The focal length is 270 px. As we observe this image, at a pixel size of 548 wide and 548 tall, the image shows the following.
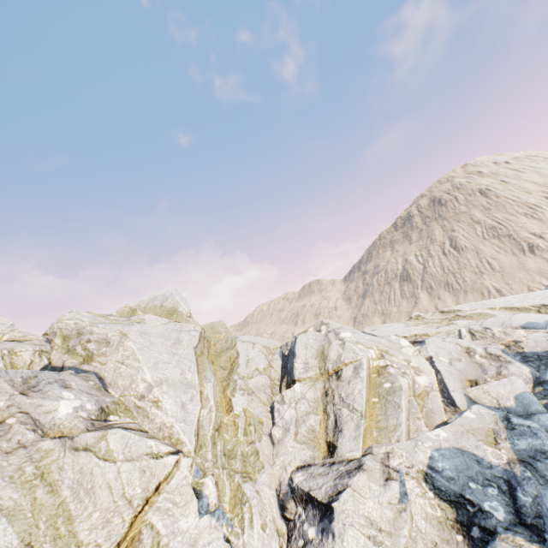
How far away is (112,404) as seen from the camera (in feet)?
33.9

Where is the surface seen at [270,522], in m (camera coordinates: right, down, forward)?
(-0.12, 7.95, 8.76)

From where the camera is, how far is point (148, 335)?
43.5 ft

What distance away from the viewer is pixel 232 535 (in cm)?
818

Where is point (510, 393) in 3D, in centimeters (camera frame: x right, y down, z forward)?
(1039, 524, 1202)

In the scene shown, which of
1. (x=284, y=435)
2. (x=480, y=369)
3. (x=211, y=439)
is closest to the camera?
(x=211, y=439)

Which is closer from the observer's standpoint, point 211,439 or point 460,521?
point 460,521

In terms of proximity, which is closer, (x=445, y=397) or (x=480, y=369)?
(x=445, y=397)

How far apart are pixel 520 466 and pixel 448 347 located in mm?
8171

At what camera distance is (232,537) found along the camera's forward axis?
320 inches

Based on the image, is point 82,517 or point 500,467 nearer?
point 82,517

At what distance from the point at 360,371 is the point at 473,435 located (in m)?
4.31

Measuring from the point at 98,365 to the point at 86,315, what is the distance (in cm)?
361

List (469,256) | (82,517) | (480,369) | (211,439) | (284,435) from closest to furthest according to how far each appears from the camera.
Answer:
(82,517) < (211,439) < (284,435) < (480,369) < (469,256)

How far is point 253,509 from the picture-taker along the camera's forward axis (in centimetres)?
887

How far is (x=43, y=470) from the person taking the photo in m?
7.66

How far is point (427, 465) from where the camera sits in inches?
342

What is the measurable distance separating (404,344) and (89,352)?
15.8 metres

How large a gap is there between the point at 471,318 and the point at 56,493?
30247 mm

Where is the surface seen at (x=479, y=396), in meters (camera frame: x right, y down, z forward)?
(9.24, 5.51, 12.30)

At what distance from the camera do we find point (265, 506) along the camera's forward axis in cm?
911

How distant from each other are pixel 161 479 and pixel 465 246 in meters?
76.6

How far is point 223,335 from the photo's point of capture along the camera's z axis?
22312 mm
